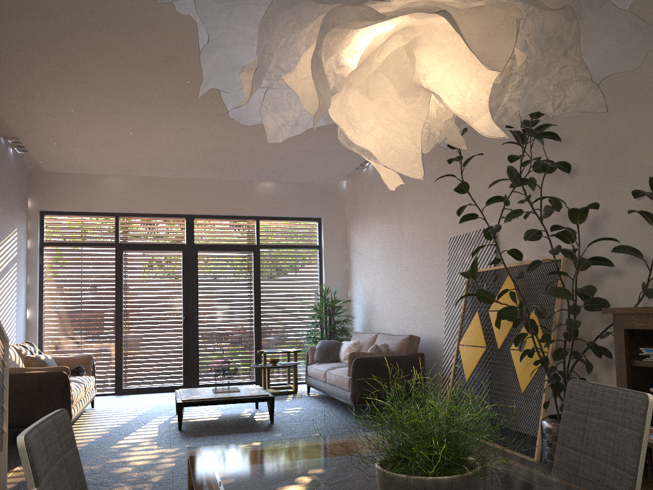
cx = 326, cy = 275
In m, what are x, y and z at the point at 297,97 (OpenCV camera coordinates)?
(-0.08, -0.49, 1.57)

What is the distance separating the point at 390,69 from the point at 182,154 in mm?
7028

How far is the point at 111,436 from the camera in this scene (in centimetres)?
571

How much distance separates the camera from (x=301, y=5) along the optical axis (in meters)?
1.11

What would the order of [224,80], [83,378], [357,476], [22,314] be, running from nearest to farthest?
[224,80]
[357,476]
[83,378]
[22,314]

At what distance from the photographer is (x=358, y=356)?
659cm

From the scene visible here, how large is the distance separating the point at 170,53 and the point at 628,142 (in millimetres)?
3673

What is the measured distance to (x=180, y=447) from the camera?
16.9 feet

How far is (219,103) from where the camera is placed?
593 cm

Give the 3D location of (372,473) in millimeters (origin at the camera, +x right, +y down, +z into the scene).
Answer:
(129, 557, 1593)

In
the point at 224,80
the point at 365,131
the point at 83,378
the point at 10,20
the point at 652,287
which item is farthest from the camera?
the point at 83,378

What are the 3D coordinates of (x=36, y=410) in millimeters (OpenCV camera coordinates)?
(-2808, 1302, 5470)

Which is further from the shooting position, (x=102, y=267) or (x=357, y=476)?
(x=102, y=267)

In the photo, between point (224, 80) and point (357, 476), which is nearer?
point (224, 80)

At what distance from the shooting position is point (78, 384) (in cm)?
649

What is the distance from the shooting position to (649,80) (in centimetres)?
380

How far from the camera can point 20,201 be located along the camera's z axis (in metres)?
8.17

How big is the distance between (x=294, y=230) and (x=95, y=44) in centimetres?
563

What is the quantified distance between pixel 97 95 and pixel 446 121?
201 inches

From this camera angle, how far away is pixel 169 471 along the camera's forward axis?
14.3 feet

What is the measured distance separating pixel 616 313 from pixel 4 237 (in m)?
7.15

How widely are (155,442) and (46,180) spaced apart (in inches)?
209

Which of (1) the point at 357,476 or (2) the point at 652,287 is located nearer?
(1) the point at 357,476
